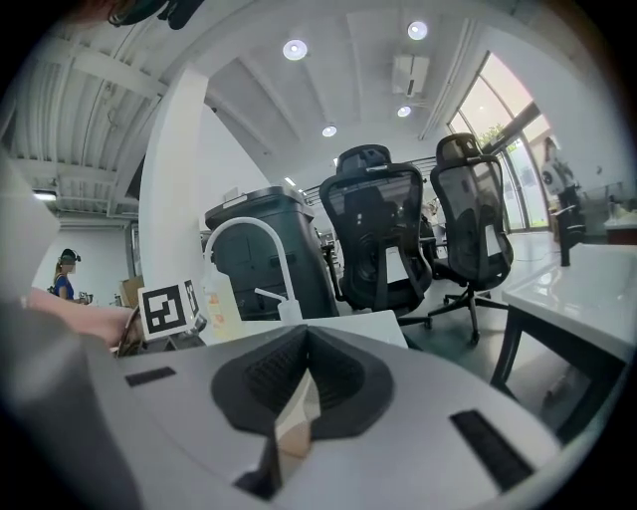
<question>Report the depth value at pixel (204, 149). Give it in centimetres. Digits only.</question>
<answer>159.7</answer>
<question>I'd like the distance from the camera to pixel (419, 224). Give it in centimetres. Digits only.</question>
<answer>65.7</answer>
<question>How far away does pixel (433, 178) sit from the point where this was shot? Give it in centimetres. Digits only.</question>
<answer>61.2</answer>
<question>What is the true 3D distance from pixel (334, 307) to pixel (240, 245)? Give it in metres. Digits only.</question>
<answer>0.576</answer>
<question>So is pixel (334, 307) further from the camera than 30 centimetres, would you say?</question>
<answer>yes</answer>
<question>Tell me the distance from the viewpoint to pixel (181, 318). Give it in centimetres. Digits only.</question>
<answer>13.9</answer>
